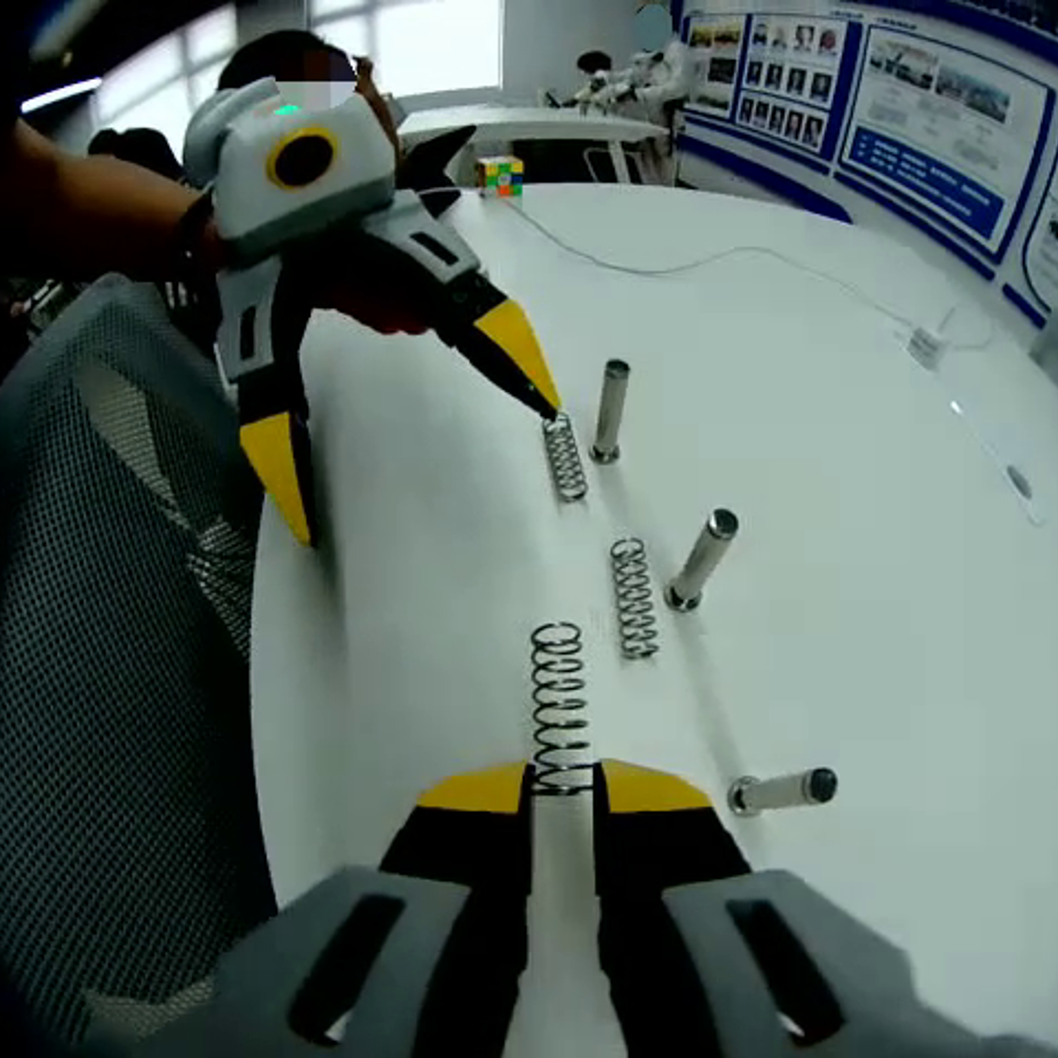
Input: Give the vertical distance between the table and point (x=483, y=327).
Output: 9cm.
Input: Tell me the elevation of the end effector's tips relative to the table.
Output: 4cm.
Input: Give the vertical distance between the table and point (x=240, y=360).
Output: 10cm.
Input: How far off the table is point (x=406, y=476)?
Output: 0cm.
